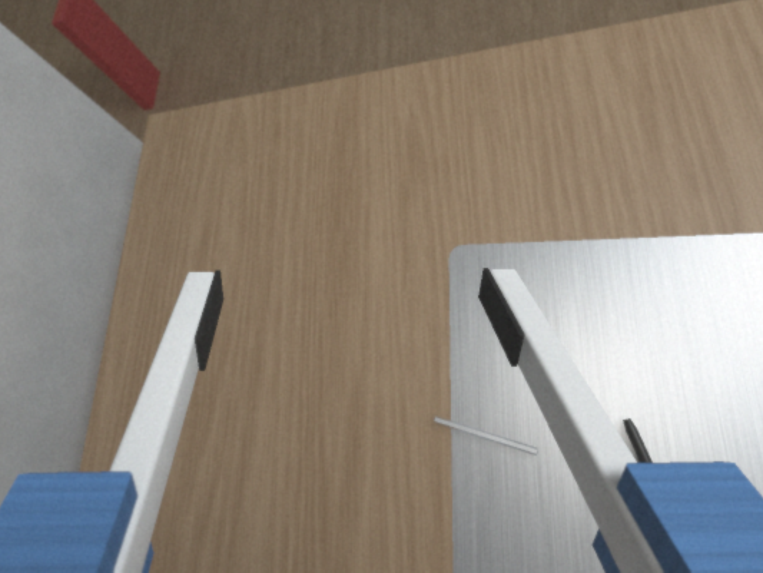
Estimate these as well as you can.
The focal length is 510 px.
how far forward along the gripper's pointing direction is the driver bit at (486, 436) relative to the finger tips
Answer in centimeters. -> 12.6 cm
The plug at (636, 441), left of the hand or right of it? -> right
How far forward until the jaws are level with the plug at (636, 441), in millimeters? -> 101 mm
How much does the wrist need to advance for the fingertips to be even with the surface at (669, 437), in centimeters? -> 10.3 cm
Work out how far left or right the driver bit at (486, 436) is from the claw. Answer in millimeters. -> right 109 mm
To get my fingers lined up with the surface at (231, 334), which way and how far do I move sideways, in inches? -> left 3.5 in
